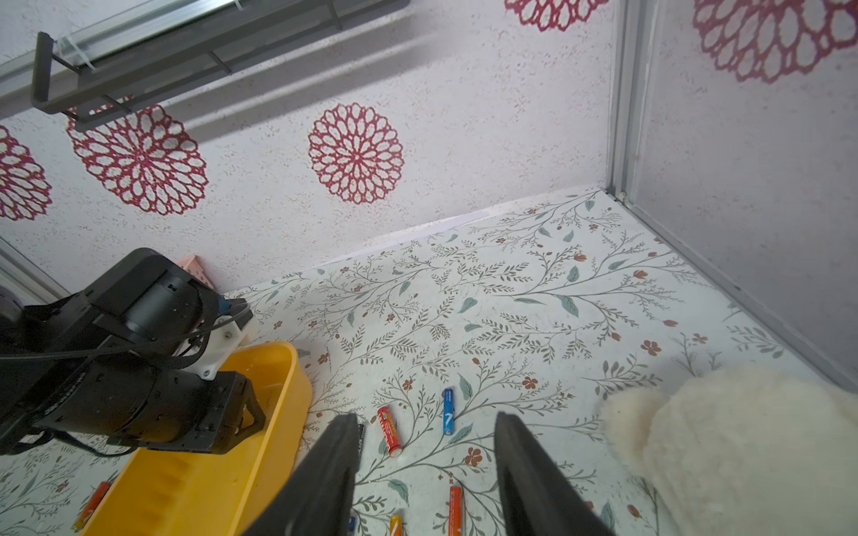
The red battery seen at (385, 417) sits 25.2 centimeters from the gripper's fingertips.
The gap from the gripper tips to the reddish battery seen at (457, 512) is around 21.2 centimeters.
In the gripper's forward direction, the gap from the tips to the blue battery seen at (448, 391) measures 17.1 centimeters.
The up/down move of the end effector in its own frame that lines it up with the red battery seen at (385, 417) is 19.4 centimeters down.
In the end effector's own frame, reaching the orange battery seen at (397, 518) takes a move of 2.4 centimeters left, 20.7 centimeters down and 7.5 centimeters forward.
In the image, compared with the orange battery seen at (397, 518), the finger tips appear higher.
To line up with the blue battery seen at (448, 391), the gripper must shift right.
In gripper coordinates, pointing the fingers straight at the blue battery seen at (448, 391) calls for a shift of 2.3 centimeters right and 17.5 centimeters down.
